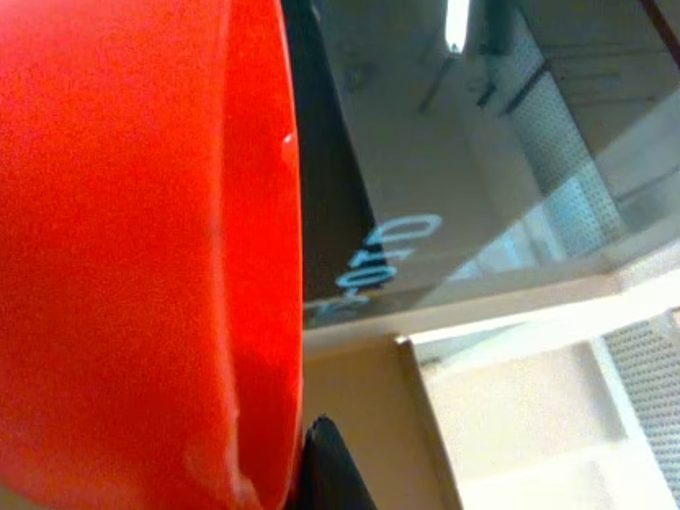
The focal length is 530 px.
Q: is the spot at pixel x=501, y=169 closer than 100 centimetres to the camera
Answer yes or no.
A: Yes.
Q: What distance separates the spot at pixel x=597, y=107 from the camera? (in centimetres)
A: Around 54.0 centimetres.
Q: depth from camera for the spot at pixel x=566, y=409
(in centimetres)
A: Around 238.4 centimetres.
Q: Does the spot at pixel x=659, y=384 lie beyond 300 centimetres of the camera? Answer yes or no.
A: No.
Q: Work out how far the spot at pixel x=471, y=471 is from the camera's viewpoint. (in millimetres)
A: Around 2164 millimetres.
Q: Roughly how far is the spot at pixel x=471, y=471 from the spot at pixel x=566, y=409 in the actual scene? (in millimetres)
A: Around 550 millimetres.
